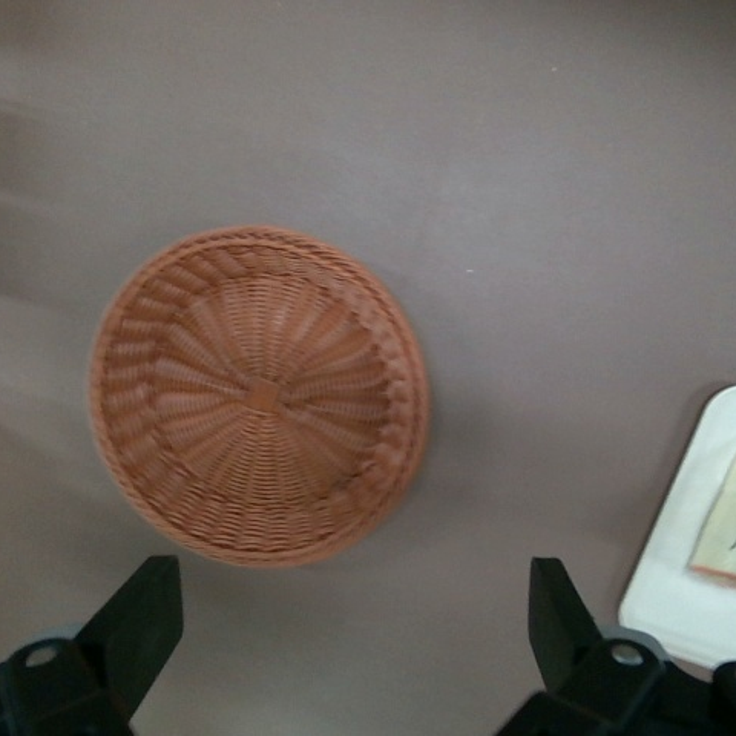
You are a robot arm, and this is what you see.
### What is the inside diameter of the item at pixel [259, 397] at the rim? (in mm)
~274mm

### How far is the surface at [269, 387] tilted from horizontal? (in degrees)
~3 deg

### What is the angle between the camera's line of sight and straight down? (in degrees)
~10 deg

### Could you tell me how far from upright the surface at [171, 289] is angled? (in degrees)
~35 deg

